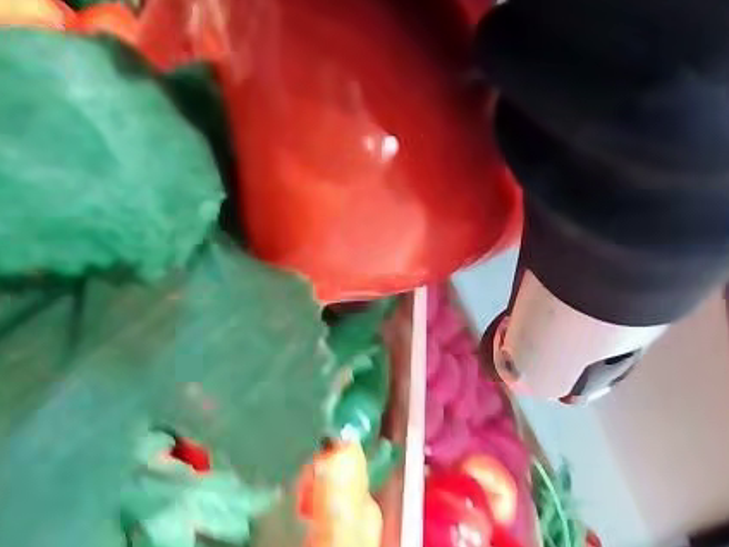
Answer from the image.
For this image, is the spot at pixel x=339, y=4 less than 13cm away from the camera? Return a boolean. True
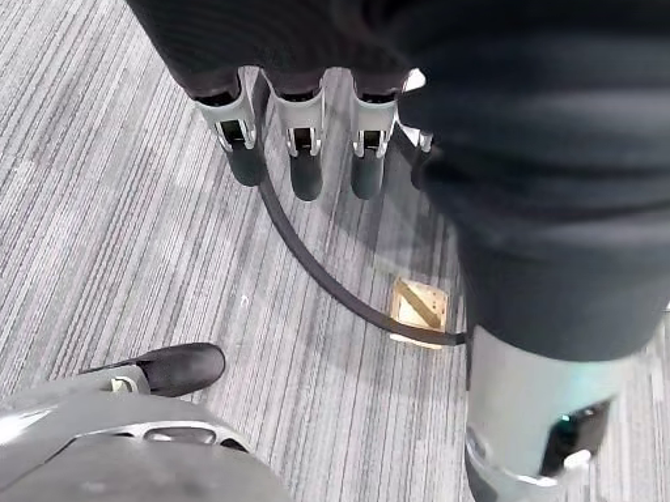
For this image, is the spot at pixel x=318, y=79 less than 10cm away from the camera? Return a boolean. False
